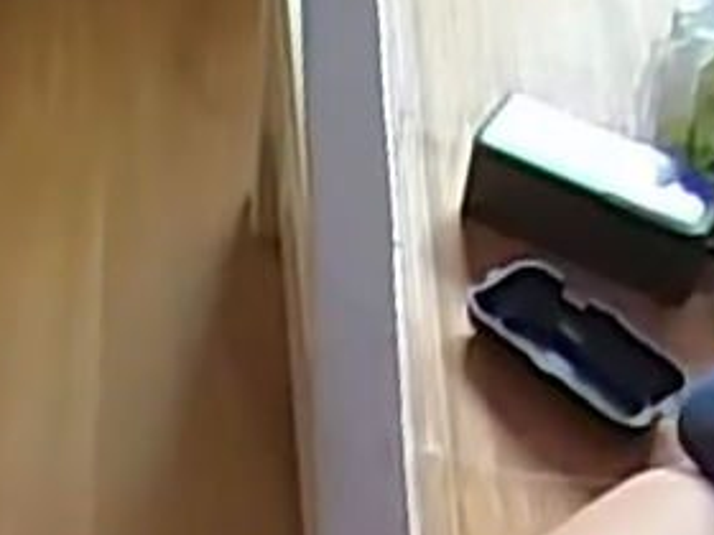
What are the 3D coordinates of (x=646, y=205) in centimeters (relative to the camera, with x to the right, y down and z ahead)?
(14.3, -3.1, 94.1)

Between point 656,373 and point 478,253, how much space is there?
11.3cm

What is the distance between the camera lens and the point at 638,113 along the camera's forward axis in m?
0.990

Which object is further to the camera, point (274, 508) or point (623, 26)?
point (274, 508)

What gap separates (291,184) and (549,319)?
0.450 metres

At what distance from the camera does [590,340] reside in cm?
90.5

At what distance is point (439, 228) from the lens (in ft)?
3.195

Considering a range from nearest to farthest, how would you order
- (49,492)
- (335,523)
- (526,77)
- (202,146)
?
(335,523), (526,77), (49,492), (202,146)

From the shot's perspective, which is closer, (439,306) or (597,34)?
(439,306)

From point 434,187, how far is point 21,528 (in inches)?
19.60

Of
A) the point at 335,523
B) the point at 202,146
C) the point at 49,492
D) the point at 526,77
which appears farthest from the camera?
the point at 202,146

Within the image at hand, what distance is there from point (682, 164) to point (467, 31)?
0.157 meters

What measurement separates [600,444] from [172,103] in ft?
2.606

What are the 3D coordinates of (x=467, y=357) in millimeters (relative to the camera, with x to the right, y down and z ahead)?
(52, 43, 899)

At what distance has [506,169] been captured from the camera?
95.4 cm

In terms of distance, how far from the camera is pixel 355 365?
0.912m

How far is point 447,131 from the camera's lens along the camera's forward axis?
100.2 centimetres

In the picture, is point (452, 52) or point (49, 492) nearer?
point (452, 52)

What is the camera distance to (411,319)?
0.886 meters

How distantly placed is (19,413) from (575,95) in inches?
19.61

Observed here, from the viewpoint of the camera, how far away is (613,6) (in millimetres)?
1103

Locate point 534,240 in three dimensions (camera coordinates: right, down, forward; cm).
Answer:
(8.8, -1.3, 94.2)

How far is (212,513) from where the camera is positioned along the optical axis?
4.685 ft
